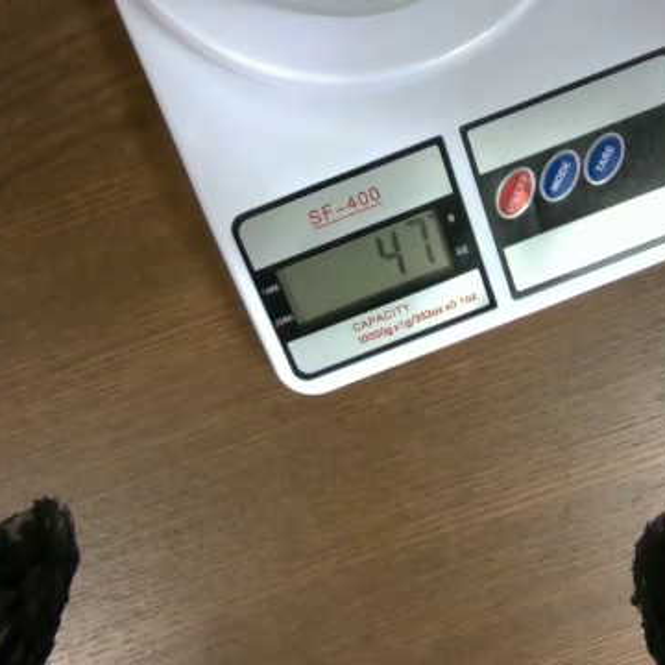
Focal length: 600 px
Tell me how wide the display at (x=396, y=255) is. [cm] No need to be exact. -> About 2 cm
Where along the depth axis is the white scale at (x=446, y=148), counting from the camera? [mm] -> About 178 mm
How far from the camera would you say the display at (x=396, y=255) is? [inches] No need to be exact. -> About 7 in
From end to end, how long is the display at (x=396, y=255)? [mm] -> About 51 mm
